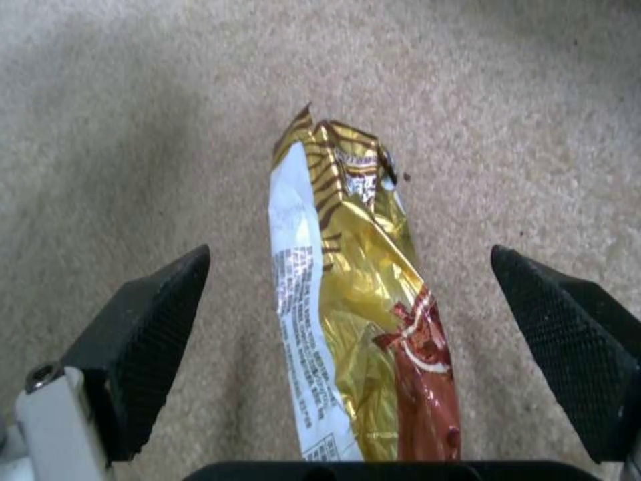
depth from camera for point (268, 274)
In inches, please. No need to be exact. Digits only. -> 7
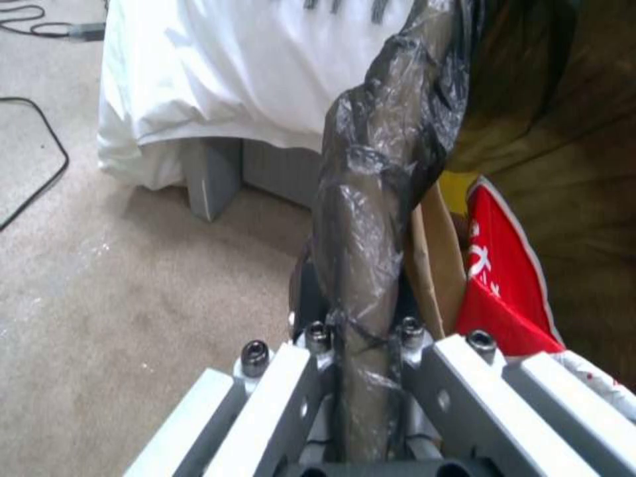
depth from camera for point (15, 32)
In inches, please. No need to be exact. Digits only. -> 39
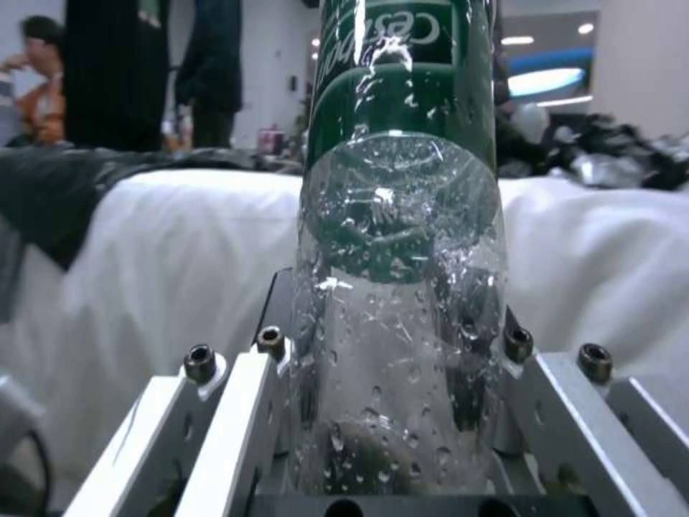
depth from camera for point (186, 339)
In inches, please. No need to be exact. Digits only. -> 11
